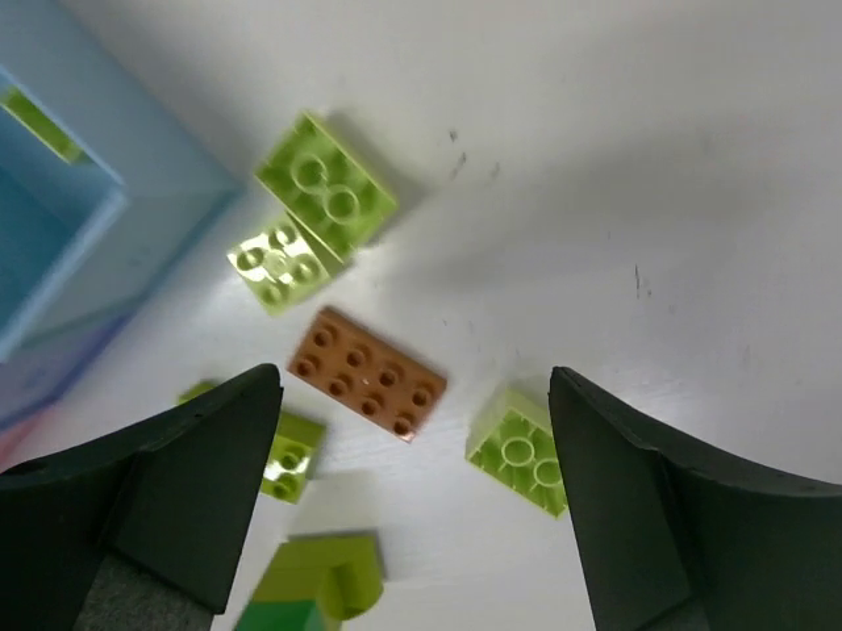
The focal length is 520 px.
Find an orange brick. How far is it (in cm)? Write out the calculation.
Position in the image: (367, 373)
Opposite edges: (304, 335), (431, 412)
Size in the image = sqrt((431 - 304)**2 + (412 - 335)**2) = 149 px
Actual size ~ 6.3 cm
Depth = focal length * actual size / size in the image = 520 * 6.3 / 149 = 22.0 cm
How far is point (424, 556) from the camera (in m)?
0.253
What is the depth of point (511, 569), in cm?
25.0
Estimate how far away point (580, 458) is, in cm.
11.7
